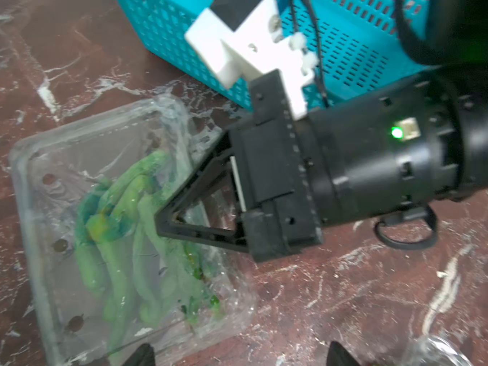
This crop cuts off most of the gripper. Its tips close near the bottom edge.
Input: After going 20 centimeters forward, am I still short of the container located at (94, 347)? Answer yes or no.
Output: No.
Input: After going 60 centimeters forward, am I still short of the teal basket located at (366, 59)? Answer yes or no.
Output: No.
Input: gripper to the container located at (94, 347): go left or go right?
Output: Going by the photo, left.
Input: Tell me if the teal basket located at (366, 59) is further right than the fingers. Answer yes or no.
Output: Yes.
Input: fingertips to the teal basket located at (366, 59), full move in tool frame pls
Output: Move the gripper 16.8 centimeters right, 11.6 centimeters up and 30.9 centimeters forward.
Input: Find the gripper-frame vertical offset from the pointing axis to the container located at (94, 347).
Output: In the end effector's frame, the vertical correction needed to align with the container located at (94, 347) is 9.2 centimeters down.
